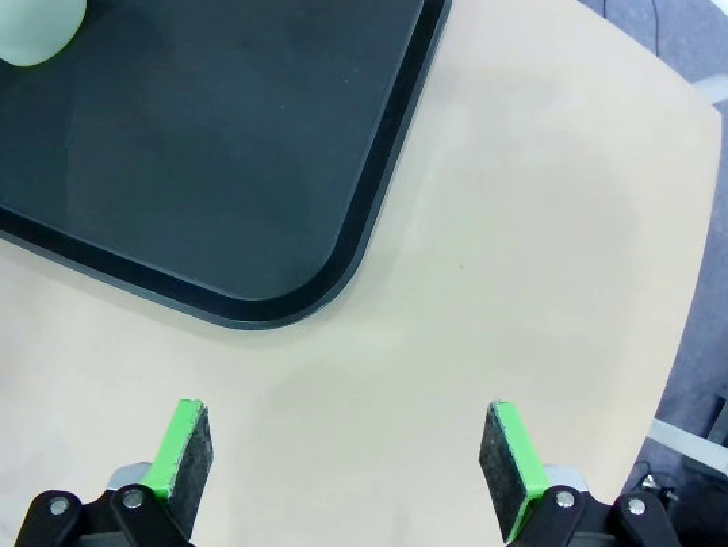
Distance of the spot at column 577, row 498 from the lens? Around 8.9 centimeters.
Say how far the spot at column 570, row 190 is from the spot at column 559, row 133. Around 3.7 centimeters.
Report the depth value at the spot at column 559, row 133. Around 28.5 centimeters.
How far off is the spot at column 286, row 320 from whoever took this picture? Around 24.6 centimeters.
is the camera less than 40 centimeters away from the spot at column 351, row 141 Yes.
